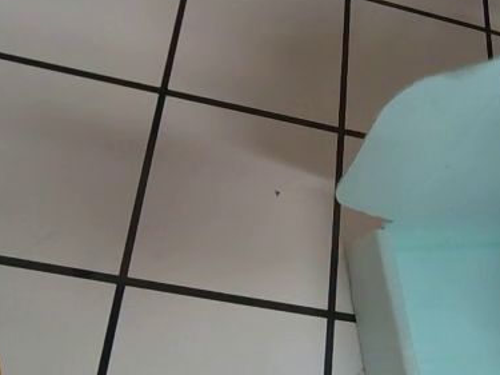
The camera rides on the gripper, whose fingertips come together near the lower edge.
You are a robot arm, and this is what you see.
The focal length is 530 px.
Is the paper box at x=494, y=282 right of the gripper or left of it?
Relative to the gripper, the paper box at x=494, y=282 is on the right.

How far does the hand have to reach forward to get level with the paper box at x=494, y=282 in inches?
The paper box at x=494, y=282 lies ahead of the gripper tips, along the gripper axis, by 6.1in.

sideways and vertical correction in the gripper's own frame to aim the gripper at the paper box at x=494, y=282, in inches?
Aligning the claw with the paper box at x=494, y=282 in the end effector's frame takes 5.0in to the right and 4.2in down.

